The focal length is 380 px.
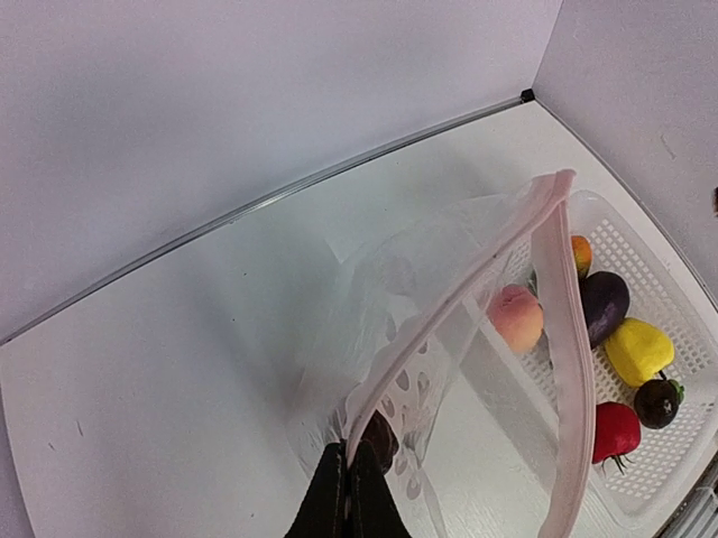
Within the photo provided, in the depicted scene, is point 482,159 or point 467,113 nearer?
point 482,159

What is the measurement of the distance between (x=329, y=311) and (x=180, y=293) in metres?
0.207

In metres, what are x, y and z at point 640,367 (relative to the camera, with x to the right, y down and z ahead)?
(0.352, 0.126, 0.355)

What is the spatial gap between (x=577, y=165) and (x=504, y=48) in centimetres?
24.3

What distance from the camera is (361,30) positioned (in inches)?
16.34

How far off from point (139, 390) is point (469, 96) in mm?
699

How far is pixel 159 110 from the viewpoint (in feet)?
1.211

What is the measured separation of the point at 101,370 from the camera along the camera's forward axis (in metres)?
0.432

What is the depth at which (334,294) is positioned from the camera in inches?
18.89

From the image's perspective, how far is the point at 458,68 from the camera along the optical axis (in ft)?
1.803

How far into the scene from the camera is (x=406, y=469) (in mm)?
374

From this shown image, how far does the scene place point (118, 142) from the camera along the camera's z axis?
1.208 ft

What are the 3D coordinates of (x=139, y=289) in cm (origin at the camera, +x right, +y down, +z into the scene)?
(-29.8, 3.9, 49.0)

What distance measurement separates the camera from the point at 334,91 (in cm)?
47.8

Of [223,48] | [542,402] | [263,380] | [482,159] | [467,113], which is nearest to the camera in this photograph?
[542,402]

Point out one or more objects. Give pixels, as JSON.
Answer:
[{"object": "pale pink zipper", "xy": [449, 303]}]

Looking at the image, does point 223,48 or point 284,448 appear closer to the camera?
point 223,48

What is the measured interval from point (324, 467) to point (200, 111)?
42.7cm
